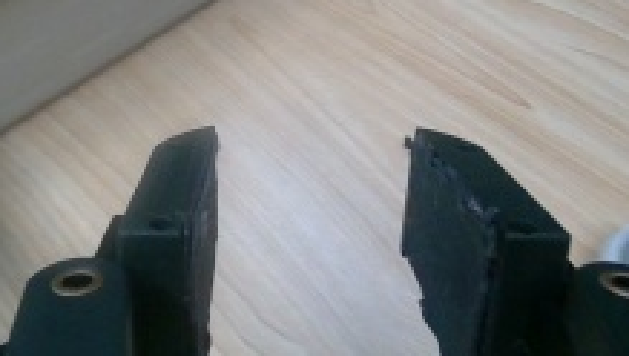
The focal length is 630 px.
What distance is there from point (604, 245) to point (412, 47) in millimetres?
126

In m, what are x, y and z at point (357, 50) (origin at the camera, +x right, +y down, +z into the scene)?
(0.021, -0.064, 0.313)

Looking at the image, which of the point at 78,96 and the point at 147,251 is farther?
the point at 78,96

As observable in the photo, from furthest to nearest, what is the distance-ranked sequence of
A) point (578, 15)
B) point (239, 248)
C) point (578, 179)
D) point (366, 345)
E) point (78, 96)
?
point (578, 15), point (78, 96), point (578, 179), point (239, 248), point (366, 345)

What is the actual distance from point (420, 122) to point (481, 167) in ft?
0.653

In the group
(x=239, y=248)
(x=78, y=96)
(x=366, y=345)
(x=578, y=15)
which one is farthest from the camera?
(x=578, y=15)

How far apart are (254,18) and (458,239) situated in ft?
0.860

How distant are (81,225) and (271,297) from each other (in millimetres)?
86

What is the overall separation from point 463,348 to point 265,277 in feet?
0.535

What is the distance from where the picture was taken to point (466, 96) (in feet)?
0.971

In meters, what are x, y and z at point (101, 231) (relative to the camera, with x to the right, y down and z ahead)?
(-0.088, 0.022, 0.251)

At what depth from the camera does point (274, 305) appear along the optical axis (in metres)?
0.235

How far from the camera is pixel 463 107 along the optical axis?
0.292m

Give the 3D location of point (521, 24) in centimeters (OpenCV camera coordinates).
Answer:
(10.3, -7.8, 32.4)

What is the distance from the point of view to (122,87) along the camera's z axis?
11.72 inches

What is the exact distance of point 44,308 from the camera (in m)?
0.062

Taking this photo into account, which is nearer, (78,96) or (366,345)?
(366,345)

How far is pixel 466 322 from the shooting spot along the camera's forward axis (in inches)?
3.27

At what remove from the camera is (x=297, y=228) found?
25.4 centimetres

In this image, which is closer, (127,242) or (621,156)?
(127,242)

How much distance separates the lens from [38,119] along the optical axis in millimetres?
286

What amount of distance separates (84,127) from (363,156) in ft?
0.425

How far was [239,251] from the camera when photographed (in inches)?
9.75
